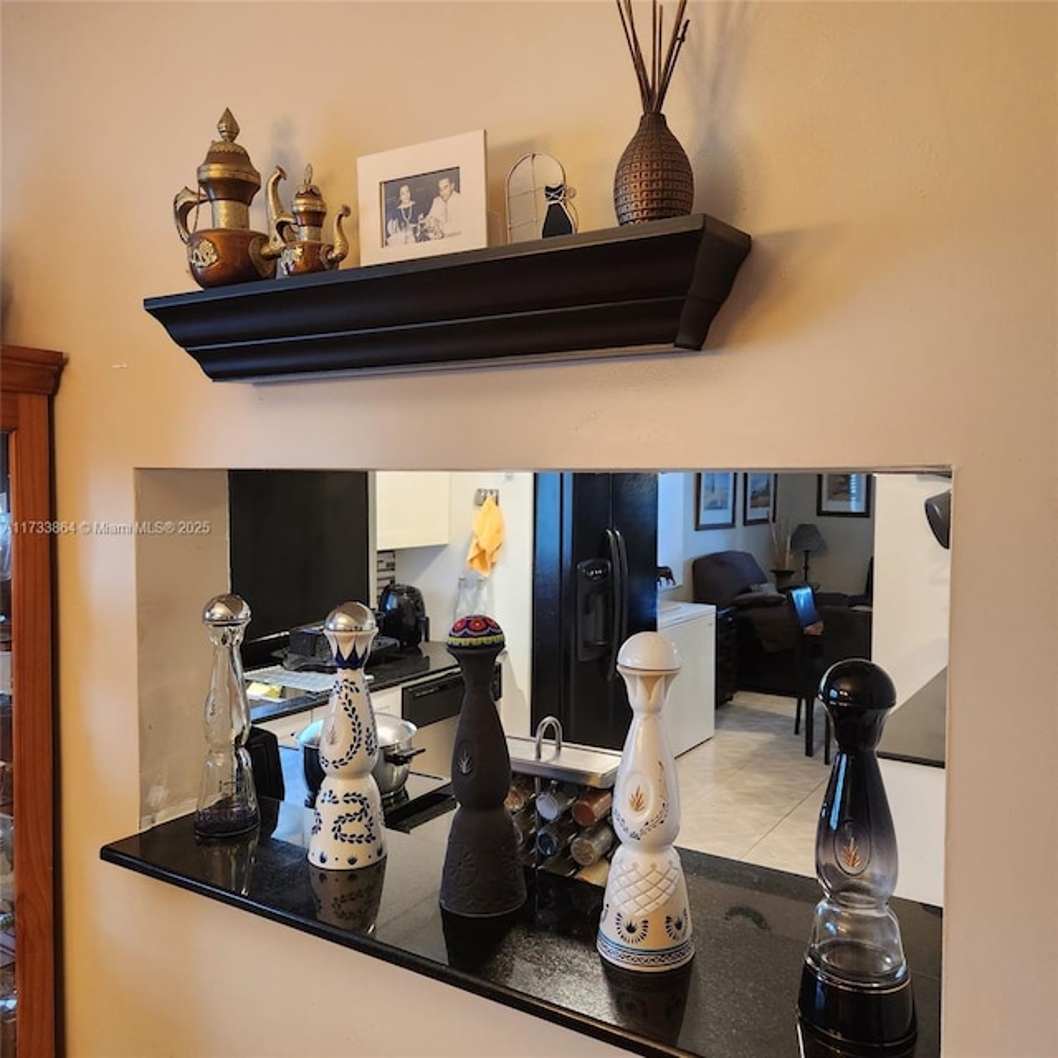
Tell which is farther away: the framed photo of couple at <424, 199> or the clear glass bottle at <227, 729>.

clear glass bottle

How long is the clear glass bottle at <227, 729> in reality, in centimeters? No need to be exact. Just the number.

35

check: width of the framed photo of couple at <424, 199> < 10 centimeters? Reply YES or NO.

NO

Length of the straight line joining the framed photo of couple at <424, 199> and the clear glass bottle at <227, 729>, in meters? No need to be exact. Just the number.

0.84

